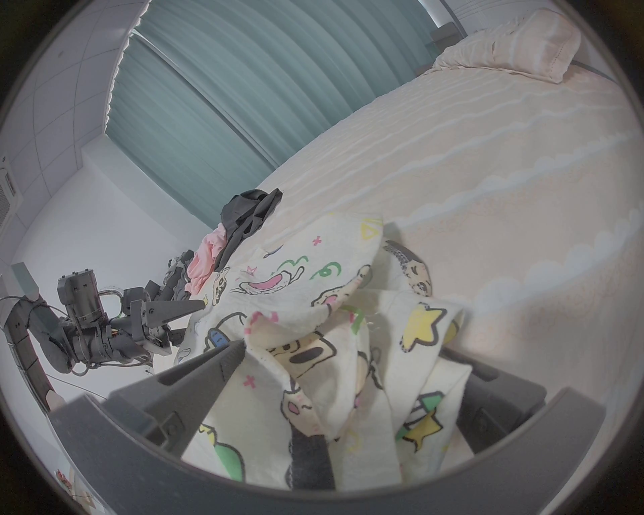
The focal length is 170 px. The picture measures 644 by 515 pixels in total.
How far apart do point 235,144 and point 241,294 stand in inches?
71.86

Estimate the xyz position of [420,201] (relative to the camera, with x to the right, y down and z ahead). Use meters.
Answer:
(0.083, -0.047, 0.130)

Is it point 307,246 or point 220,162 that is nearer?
point 307,246

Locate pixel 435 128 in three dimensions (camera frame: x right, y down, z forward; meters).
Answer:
(0.157, -0.179, 0.179)

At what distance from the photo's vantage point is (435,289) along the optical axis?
86 millimetres

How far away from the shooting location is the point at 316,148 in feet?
2.200

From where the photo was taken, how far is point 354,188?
0.707ft

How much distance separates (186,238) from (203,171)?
96.8cm

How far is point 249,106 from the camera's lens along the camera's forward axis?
1.081 meters

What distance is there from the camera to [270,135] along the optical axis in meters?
1.283

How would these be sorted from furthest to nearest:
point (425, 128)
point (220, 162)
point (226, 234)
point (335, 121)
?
point (220, 162) > point (335, 121) > point (226, 234) > point (425, 128)

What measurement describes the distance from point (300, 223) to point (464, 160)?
0.220 m

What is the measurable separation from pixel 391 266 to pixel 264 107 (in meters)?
1.651

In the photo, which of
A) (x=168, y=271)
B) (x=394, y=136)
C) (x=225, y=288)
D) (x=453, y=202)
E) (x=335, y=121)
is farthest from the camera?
(x=168, y=271)

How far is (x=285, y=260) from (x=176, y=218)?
2.720 meters

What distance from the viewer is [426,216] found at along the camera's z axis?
11.9 centimetres

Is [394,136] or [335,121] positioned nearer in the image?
[394,136]

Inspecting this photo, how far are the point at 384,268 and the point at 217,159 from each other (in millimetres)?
2075

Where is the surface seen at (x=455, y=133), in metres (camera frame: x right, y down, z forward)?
(0.160, -0.149, 0.146)

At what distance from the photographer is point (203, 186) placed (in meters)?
1.785

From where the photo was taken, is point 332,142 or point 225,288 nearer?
point 225,288

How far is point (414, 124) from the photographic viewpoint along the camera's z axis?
226 millimetres

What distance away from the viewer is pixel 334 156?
0.385 meters
